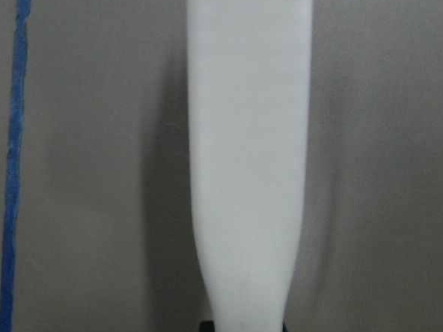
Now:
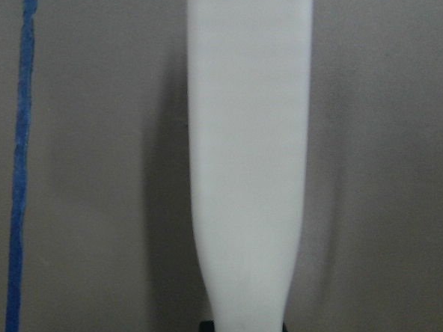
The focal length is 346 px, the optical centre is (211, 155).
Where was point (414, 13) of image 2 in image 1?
[406, 19]
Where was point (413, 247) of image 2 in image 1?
[405, 252]
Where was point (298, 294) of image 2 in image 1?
[292, 298]
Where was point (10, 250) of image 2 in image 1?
[2, 255]
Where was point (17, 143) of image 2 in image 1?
[10, 148]
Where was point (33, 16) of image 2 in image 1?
[26, 20]
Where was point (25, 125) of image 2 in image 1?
[17, 129]
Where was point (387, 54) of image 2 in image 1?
[379, 60]
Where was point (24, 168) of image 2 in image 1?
[17, 173]
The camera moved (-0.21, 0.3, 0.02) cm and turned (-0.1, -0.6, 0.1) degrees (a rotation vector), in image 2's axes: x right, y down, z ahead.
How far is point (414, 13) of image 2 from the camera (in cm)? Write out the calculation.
Match in image 1: (406, 19)
Lens distortion: small
Corrected for the turn = (406, 19) rotated by (0.1, 0.6, -0.1) degrees = (411, 17)
Disparity in y = 17 − 13 = 4 px, too small to triangulate
Estimated depth ≈ 21.7 cm
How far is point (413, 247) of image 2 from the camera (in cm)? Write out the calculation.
Match in image 1: (405, 252)
Lens distortion: small
Corrected for the turn = (405, 252) rotated by (0.1, 0.6, -0.1) degrees = (410, 252)
Disparity in y = 252 − 247 = 5 px, too small to triangulate
Estimated depth ≈ 22.6 cm
